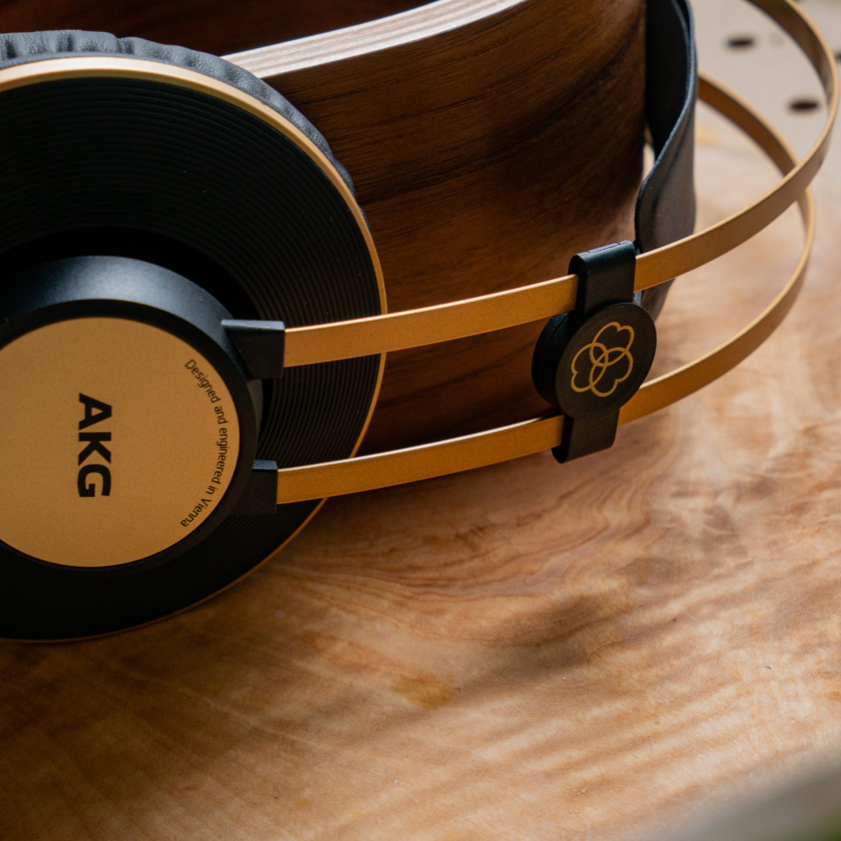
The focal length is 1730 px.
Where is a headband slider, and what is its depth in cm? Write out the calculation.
Pixel: (596, 350)
Opposite edges: (574, 457), (615, 243)
Size in the image = √((615 − 574)² + (457 − 243)²) = 218 px
Physical size ≈ 3.5 cm
Depth = focal length × physical size / size in the image = 1730 × 3.5 / 218 = 27.8 cm
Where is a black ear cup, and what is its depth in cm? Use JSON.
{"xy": [8, 213], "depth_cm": 25.3}
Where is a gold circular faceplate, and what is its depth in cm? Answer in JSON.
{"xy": [94, 440], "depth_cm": 26.1}
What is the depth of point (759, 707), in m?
0.280
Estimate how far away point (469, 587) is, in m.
0.309
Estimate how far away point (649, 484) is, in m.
0.327
